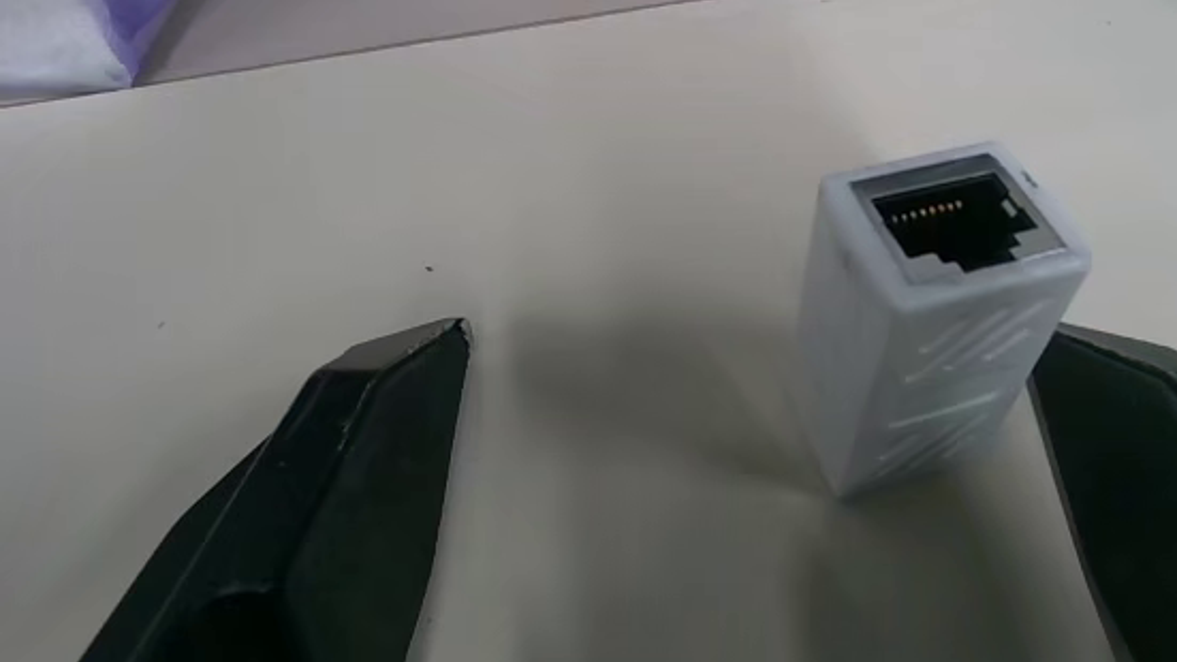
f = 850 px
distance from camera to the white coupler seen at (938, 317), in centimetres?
The white coupler seen at (938, 317) sits about 7.5 centimetres away.
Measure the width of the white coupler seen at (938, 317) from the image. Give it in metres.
0.030 metres, roughly.
